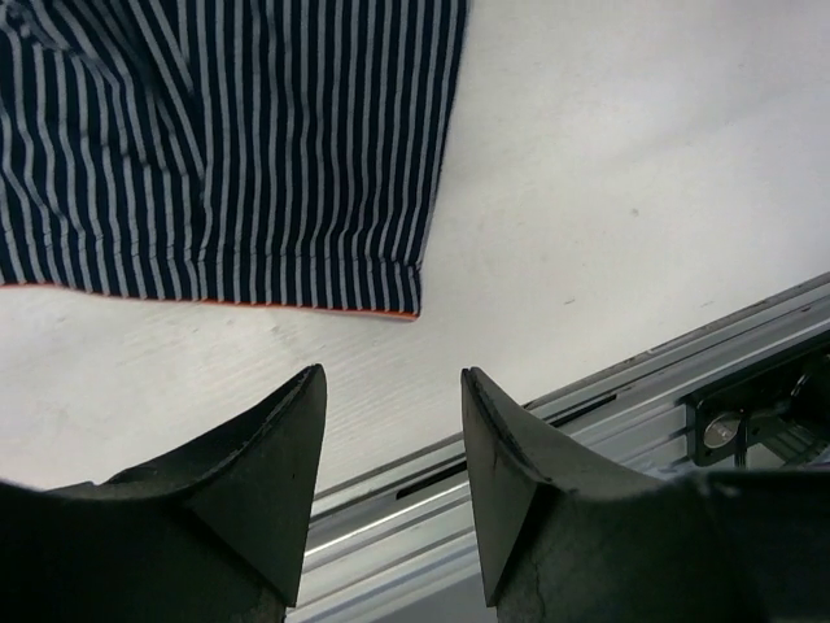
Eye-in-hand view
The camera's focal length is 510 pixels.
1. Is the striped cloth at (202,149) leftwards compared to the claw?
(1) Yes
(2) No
1
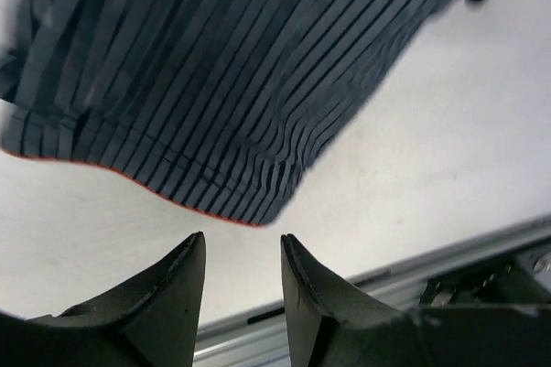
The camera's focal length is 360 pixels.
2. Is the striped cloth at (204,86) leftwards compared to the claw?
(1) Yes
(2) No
1
